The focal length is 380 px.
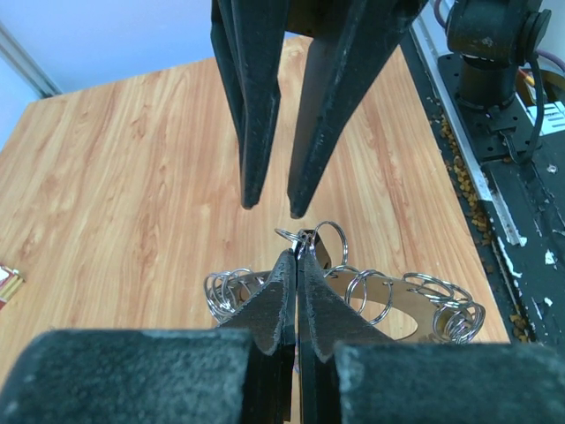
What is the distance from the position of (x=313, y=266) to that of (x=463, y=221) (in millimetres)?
311

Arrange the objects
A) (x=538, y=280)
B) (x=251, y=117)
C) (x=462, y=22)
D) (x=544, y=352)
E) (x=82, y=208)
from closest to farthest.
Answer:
(x=544, y=352) < (x=251, y=117) < (x=538, y=280) < (x=462, y=22) < (x=82, y=208)

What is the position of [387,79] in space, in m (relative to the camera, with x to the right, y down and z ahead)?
(0.151, -0.190, 0.543)

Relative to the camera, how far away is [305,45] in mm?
647

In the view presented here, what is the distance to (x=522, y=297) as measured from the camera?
0.329 metres

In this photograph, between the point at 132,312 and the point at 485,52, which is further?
the point at 132,312

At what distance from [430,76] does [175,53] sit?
490mm

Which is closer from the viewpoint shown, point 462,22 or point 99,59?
point 462,22

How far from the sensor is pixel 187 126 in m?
0.599

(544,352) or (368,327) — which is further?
(368,327)

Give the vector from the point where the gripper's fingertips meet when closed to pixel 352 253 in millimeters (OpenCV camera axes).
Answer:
(68, 25, 249)

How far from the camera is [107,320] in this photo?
1.414 ft

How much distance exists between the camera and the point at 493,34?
1.187 ft

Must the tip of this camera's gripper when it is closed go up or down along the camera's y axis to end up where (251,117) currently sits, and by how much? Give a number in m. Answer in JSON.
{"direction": "up", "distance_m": 0.049}

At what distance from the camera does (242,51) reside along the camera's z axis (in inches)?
4.37

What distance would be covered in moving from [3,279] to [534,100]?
0.700 metres

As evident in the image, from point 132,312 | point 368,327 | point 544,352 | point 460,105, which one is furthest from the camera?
point 460,105

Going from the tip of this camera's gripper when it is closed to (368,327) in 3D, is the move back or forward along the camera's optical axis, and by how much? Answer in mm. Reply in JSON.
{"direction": "back", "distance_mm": 69}

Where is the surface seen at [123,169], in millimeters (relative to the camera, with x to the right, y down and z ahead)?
(-236, -63, 578)

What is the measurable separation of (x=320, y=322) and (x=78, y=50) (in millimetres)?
855

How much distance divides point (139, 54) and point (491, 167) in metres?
0.671

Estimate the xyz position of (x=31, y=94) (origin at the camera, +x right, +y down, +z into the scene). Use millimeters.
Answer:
(-505, -236, 791)

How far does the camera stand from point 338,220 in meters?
0.427

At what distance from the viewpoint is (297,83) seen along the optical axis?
593 mm

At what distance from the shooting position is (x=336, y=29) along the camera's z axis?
119 mm

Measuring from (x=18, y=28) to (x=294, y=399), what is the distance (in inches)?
35.06

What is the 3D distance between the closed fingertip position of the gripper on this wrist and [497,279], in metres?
0.291
